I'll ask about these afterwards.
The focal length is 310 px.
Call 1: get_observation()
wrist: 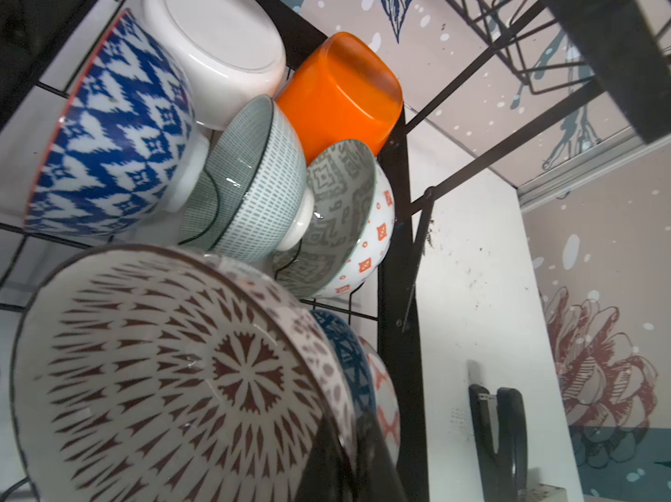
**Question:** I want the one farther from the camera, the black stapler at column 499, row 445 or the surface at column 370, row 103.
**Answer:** The black stapler at column 499, row 445.

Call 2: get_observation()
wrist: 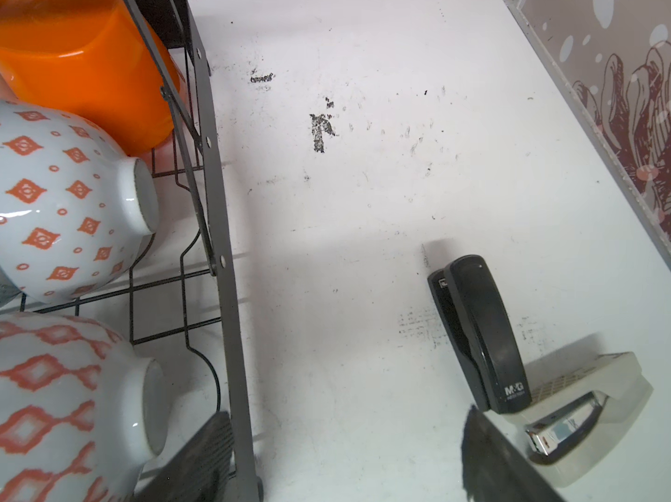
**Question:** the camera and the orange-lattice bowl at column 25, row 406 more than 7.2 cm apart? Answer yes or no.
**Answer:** Yes.

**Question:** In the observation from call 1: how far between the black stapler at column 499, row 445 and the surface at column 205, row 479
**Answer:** Approximately 30.5 cm.

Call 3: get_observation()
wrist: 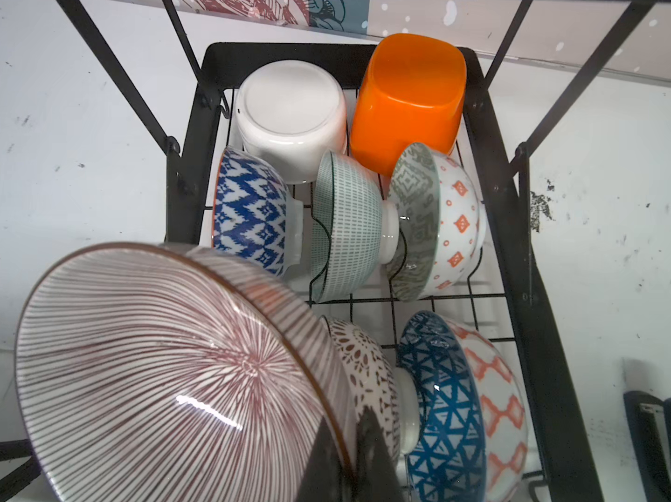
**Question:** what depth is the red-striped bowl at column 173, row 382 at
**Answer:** Approximately 13.1 cm.

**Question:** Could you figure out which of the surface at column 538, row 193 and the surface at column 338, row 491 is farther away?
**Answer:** The surface at column 538, row 193.

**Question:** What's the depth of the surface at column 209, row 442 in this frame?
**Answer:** Approximately 13.3 cm.

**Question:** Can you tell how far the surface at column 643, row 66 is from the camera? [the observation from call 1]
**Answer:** Approximately 10.9 cm.

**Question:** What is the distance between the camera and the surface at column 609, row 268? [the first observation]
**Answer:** Approximately 51.8 cm.

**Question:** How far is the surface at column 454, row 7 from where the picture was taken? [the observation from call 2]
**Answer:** Approximately 40.2 cm.

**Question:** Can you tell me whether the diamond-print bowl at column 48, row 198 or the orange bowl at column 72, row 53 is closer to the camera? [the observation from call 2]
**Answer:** The diamond-print bowl.

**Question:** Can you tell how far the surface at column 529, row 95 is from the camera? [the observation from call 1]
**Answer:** Approximately 51.5 cm.

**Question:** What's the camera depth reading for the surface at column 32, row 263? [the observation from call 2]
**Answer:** Approximately 16.8 cm.

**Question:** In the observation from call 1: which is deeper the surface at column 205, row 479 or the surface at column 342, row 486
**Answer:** The surface at column 205, row 479.

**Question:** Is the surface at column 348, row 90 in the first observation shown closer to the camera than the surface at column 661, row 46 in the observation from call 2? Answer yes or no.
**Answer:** Yes.

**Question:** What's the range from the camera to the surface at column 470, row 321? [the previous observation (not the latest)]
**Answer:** Approximately 21.1 cm.

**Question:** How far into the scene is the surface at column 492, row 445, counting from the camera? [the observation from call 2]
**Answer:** Approximately 7.7 cm.

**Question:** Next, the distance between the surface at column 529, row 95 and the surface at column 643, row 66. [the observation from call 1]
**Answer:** Approximately 49.5 cm.

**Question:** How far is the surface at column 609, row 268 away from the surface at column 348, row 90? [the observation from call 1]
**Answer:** Approximately 55.4 cm.

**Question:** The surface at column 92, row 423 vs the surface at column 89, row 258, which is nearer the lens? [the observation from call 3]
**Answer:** The surface at column 89, row 258.

